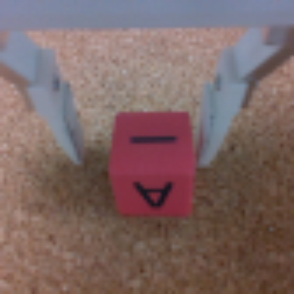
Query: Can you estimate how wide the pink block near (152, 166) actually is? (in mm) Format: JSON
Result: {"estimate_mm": 34}
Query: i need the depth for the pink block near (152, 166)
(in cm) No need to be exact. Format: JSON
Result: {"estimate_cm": 15}
